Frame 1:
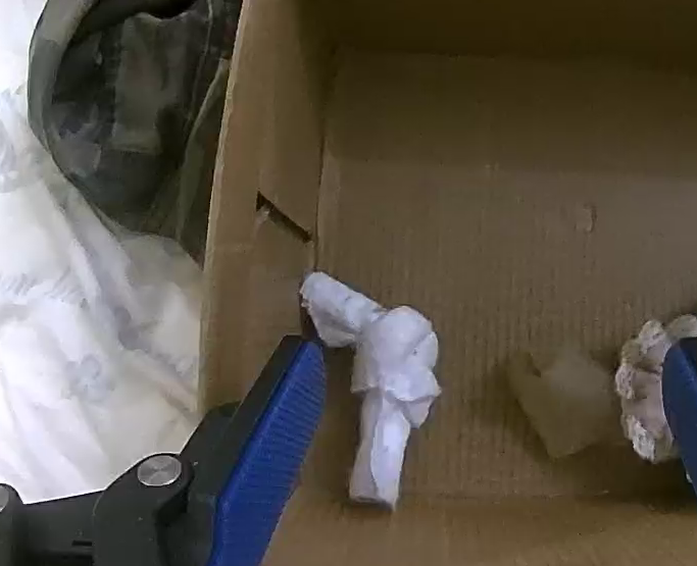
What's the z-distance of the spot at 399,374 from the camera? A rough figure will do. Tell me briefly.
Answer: Its depth is about 20 cm.
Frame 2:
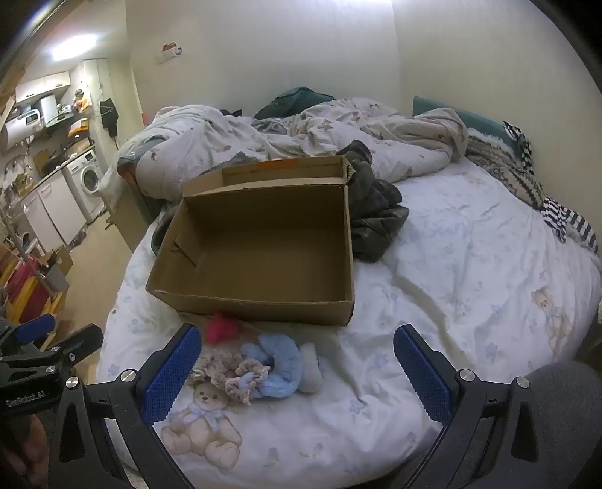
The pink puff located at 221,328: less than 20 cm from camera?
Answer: No
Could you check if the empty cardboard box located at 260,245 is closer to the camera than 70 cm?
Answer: Yes
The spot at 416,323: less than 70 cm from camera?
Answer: Yes
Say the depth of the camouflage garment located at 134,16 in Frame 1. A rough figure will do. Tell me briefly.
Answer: The camouflage garment located at 134,16 in Frame 1 sits about 24 cm away.
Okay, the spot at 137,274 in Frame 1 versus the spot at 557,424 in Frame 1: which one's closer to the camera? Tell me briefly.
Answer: the spot at 557,424 in Frame 1
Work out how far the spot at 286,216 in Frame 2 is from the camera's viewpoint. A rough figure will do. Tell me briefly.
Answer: I'd estimate 40 cm.
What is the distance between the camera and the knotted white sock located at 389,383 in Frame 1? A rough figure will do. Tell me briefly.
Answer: Estimated at 20 cm.
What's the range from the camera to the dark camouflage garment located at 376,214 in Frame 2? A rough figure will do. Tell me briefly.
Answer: The depth is 40 cm.
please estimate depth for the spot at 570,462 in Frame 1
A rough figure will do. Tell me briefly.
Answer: Approximately 22 cm.
